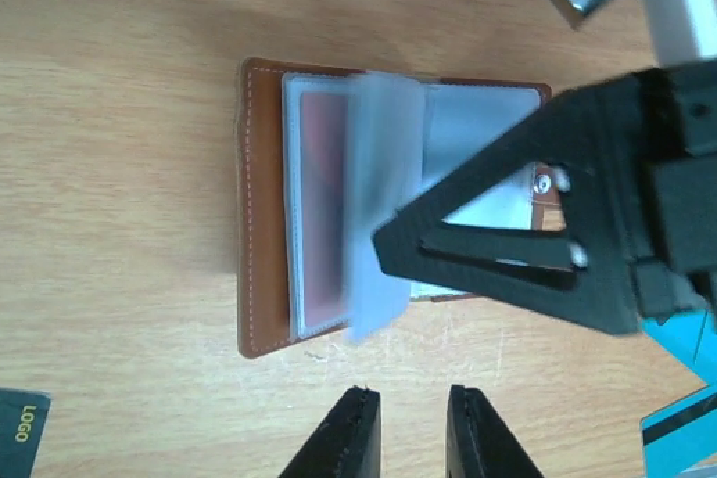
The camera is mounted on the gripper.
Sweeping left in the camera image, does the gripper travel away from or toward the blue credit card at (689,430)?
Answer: away from
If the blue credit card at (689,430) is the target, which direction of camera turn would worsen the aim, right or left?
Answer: left
